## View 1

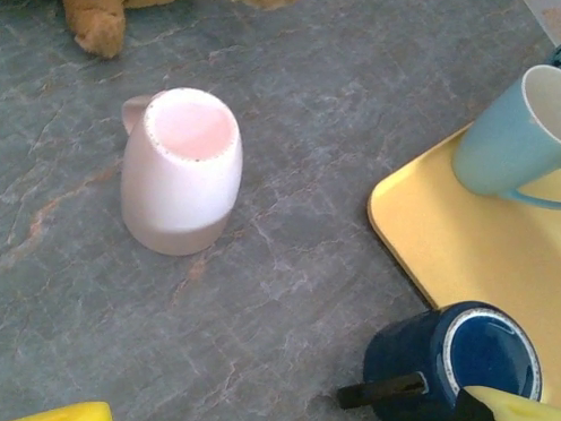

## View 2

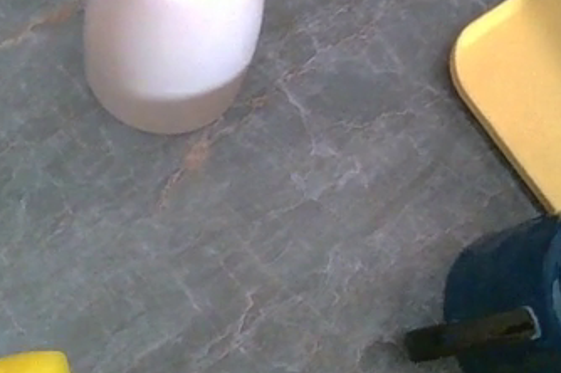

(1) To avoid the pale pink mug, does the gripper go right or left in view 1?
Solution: Right.
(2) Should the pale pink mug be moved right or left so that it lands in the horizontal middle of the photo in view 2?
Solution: Right.
